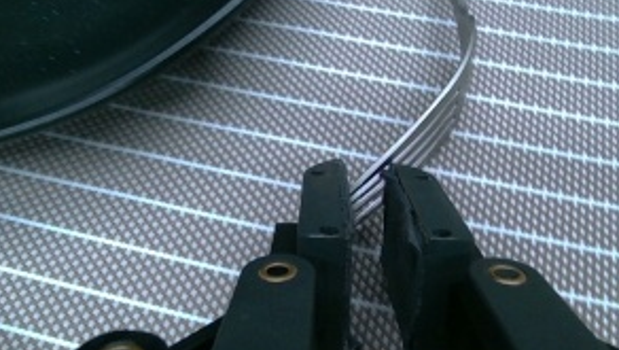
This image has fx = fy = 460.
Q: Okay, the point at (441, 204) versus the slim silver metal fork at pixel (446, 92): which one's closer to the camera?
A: point at (441, 204)
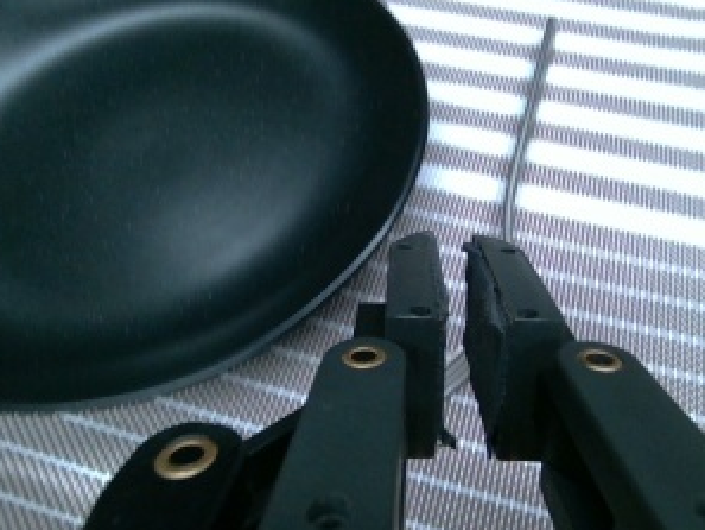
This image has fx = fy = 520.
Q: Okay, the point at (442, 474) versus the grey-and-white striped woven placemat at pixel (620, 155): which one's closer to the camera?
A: point at (442, 474)
